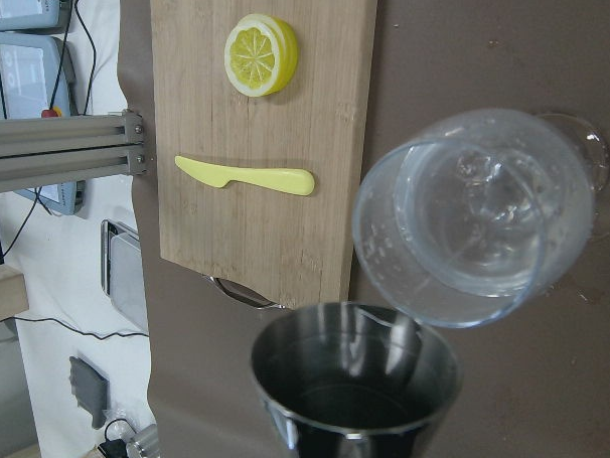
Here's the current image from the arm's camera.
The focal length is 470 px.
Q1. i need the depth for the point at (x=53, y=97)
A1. 0.754 m.

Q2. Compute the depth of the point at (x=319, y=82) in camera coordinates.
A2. 0.367 m.

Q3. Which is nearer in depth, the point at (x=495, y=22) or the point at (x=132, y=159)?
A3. The point at (x=495, y=22).

